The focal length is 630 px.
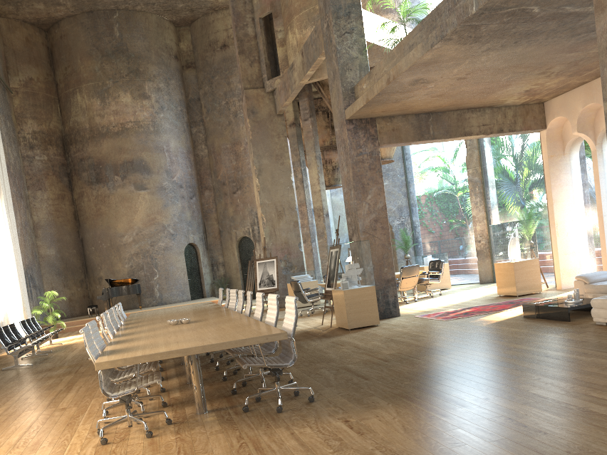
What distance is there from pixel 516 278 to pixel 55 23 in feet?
67.1

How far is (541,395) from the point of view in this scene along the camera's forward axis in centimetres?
496

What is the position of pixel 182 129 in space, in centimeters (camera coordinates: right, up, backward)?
(-486, 388, -2592)

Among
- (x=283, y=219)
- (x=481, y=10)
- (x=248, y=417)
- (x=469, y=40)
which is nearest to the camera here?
(x=248, y=417)

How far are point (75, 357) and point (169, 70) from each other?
15865mm

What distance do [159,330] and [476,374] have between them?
3.66 metres

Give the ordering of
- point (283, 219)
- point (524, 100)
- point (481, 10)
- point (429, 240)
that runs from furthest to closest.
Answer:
point (429, 240) → point (283, 219) → point (524, 100) → point (481, 10)

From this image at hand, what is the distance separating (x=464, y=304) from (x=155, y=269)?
14561mm

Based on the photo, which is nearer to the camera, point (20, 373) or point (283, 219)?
point (20, 373)

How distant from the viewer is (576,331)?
25.4 feet

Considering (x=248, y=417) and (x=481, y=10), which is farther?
(x=481, y=10)

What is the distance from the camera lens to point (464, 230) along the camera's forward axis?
1502 inches

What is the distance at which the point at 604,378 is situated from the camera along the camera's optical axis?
5.25 meters

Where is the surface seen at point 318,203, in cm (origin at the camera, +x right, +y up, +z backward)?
(42, 68, -1829)

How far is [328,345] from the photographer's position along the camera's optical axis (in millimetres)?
9439

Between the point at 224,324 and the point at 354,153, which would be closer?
the point at 224,324

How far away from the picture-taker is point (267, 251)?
1867 centimetres

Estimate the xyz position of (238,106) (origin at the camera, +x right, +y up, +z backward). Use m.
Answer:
(-2.60, 4.77, -25.76)

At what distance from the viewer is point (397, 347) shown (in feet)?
27.4

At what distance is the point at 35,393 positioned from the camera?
28.2 feet

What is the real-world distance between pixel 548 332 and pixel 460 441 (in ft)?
14.3

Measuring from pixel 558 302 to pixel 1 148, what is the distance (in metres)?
16.7

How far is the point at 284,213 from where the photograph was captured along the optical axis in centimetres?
1888
